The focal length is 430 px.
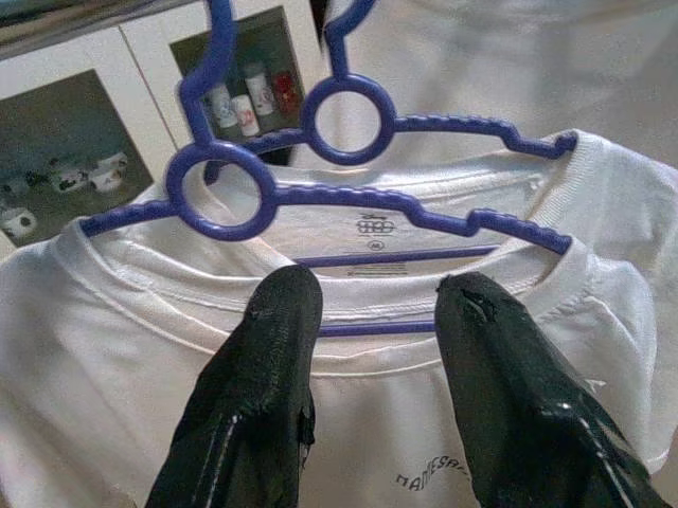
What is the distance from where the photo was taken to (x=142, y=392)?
0.708ft

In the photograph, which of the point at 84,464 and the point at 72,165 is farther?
the point at 72,165

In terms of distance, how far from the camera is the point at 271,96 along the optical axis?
95.8cm

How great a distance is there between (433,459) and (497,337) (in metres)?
0.186

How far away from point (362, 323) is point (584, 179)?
0.401 ft

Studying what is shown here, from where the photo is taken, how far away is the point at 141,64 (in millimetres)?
699

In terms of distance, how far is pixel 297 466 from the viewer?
69mm

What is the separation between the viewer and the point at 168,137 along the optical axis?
785 mm

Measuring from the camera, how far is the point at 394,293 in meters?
0.217

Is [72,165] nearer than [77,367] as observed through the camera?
No

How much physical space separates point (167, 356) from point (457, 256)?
14.8cm

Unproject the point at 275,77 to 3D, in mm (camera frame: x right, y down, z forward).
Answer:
(-142, -379, 930)

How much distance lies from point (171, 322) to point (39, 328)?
0.193 feet

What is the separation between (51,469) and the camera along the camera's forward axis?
0.242m

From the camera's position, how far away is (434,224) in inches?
8.00

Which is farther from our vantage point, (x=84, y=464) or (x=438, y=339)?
(x=84, y=464)

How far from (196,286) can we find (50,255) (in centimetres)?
6.1

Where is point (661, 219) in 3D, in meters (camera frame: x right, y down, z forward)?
(0.152, -0.016, 0.203)

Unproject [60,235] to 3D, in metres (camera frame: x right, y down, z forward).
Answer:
(-0.120, -0.008, 0.184)

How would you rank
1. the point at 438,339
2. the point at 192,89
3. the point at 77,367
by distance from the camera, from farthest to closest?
the point at 77,367, the point at 192,89, the point at 438,339

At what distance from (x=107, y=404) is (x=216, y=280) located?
92 mm

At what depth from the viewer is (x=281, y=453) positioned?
64 millimetres

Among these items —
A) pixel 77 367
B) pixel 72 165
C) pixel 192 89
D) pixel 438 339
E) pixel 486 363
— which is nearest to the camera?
pixel 486 363
